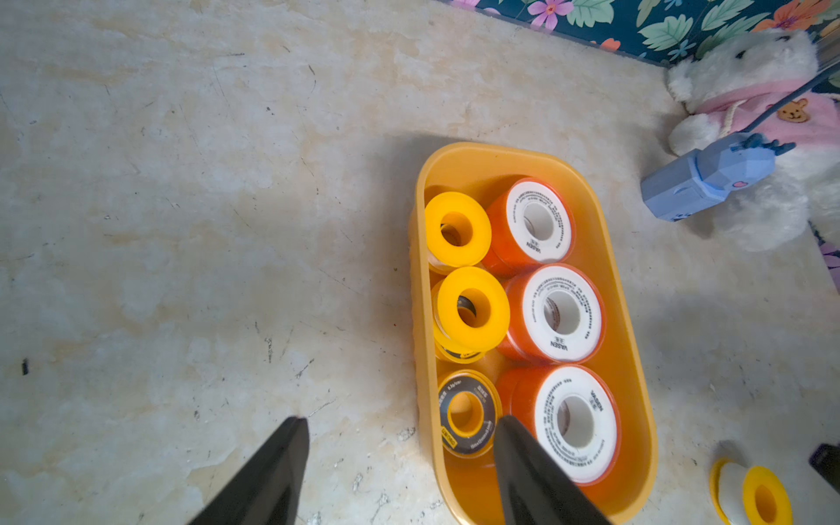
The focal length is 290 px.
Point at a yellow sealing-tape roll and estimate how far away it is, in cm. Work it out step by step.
Pixel: (456, 215)
Endpoints: (454, 191), (462, 266)
Apparent span = √((462 − 454)² + (266 − 191)²) = 75 px
Physical span ≈ 5.6 cm
Depth = focal length × physical span ÷ apparent span = 290 × 5.6 ÷ 75 = 21.7 cm
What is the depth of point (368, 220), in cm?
26.1
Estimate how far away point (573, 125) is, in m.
0.370
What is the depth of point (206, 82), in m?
0.257
